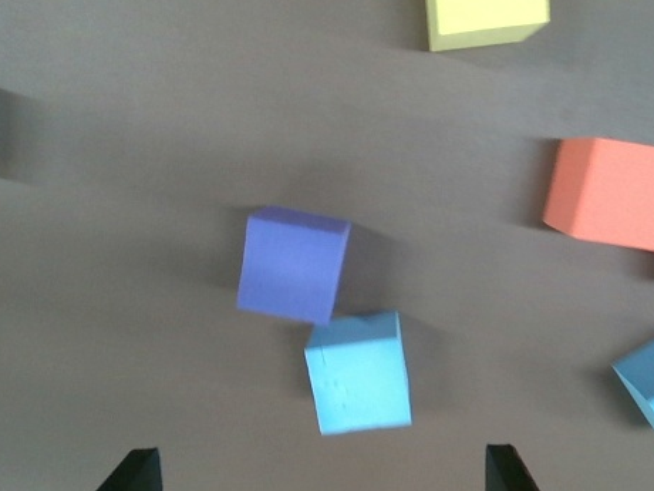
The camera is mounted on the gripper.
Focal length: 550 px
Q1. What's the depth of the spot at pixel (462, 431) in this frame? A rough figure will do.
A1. 412 millimetres

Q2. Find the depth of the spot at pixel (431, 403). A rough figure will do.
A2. 411 millimetres

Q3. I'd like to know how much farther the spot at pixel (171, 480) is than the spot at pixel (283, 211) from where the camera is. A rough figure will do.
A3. 68 millimetres

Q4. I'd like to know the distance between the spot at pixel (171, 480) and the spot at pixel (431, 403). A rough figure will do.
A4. 219 millimetres

